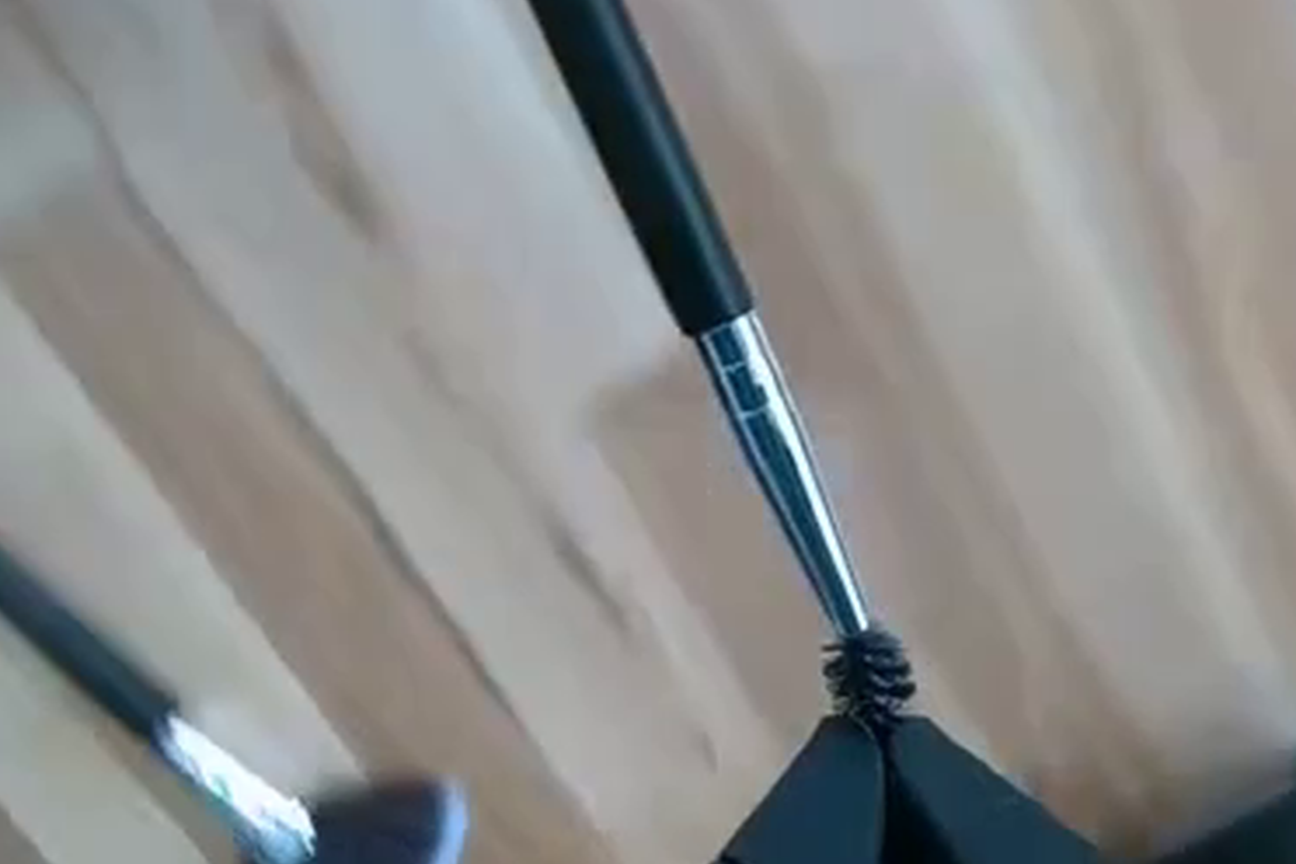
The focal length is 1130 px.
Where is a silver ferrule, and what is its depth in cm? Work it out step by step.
Location: (270, 823)
Edges: (168, 721), (304, 856)
Apparent span = sqrt((304 - 168)^2 + (856 - 721)^2) = 192 px
Physical span: about 4.9 cm
Depth = focal length * physical span / apparent span = 1130 * 4.9 / 192 = 28.8 cm
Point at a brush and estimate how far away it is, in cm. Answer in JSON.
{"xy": [350, 855], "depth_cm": 29.9}
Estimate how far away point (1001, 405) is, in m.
0.283
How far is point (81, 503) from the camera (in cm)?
27.0
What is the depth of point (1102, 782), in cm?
31.9
